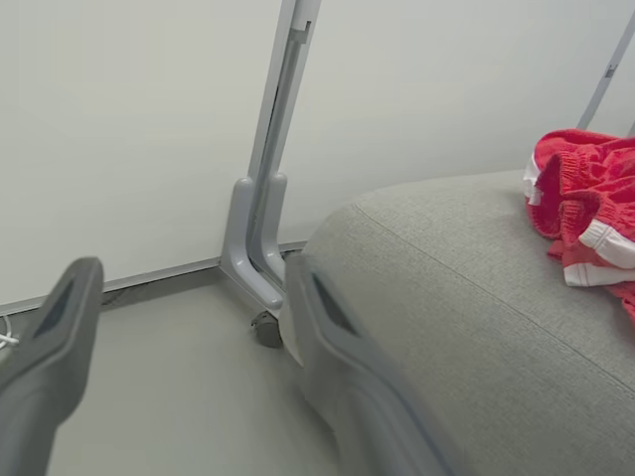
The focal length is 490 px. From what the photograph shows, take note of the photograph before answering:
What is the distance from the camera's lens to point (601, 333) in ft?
1.468

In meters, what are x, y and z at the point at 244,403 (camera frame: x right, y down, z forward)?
(-0.108, 0.251, 0.726)

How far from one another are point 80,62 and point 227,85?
231 mm

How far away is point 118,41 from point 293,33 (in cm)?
29.3

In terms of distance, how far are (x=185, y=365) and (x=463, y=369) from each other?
446 millimetres

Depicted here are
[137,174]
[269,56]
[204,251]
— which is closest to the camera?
[137,174]

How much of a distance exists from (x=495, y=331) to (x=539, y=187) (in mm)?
180

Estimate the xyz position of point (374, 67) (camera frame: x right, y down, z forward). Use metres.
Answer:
(0.101, -0.313, 0.922)

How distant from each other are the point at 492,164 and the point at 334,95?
25.96 inches

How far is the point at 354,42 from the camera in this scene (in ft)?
2.817

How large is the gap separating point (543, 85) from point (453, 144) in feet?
1.014

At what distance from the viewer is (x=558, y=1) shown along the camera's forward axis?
1.186 meters

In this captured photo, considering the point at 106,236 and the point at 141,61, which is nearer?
the point at 141,61

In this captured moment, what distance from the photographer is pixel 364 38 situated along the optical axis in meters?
0.869

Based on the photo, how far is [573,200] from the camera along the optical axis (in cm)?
51.0

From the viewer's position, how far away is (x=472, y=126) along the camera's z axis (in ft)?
4.064

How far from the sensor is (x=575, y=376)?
43.1 cm

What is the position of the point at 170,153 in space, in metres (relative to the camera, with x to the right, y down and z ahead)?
(-0.223, -0.131, 0.718)

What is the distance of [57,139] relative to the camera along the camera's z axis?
582mm

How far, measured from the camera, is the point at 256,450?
662 mm

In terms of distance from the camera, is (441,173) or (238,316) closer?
(238,316)

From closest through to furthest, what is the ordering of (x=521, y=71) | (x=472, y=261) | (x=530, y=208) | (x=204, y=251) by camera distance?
(x=472, y=261), (x=530, y=208), (x=204, y=251), (x=521, y=71)

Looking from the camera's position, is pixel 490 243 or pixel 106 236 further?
pixel 106 236
